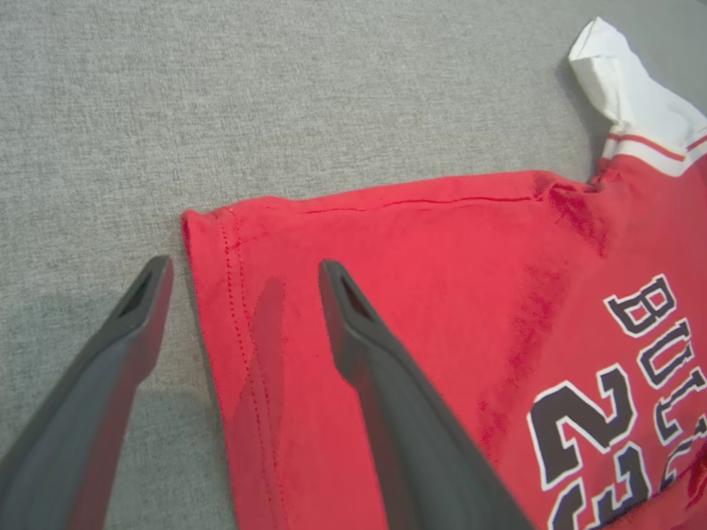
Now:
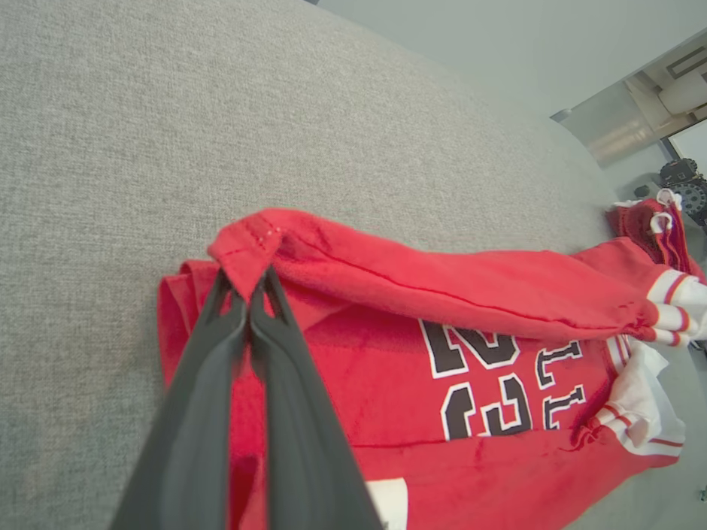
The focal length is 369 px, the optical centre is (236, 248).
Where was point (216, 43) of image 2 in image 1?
[228, 68]
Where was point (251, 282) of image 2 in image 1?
moved
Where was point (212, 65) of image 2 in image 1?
[226, 111]
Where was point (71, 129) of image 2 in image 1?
[67, 296]
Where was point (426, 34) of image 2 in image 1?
out of view
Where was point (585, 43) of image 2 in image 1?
out of view
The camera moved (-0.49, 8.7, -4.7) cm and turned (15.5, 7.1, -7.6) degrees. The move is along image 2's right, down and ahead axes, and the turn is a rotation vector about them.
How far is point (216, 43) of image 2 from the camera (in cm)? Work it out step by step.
In image 1: (228, 68)
Lens distortion: small
Corrected for the turn = (228, 68) rotated by (-15.5, -7.1, 7.6) degrees = (200, 176)
Disparity in y = 176 − 43 = 133 px
Pixels from centre = 176 − 248 = -72 px
Depth = (focal length × move down − pixels from centre × move ahead) ÷ disparity = (369 × 8.7 − (-72) × (-4.7)) ÷ 133 = (3210.3 − 338.4) ÷ 133 = 2871.9 ÷ 133 = 21.6 cm
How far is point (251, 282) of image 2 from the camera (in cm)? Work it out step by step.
In image 1: it moved, so can't triangulate
Depth by eye ≈ 8.9 cm
